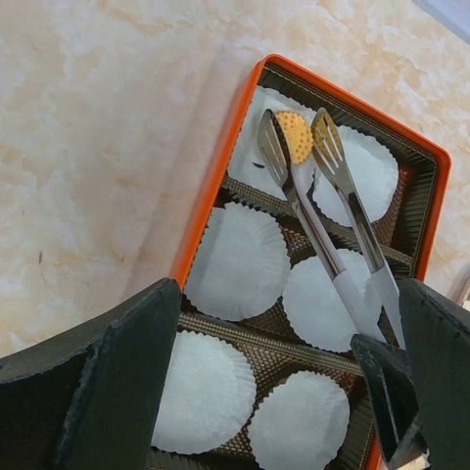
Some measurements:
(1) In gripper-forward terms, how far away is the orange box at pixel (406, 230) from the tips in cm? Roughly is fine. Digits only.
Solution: 18
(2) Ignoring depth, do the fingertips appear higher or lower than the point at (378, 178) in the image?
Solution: lower
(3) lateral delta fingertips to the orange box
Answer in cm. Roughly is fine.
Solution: right: 11
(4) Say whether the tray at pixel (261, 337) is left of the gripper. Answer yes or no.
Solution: yes
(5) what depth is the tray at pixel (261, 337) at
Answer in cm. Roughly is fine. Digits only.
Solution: 32
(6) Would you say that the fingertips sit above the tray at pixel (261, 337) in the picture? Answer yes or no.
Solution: yes
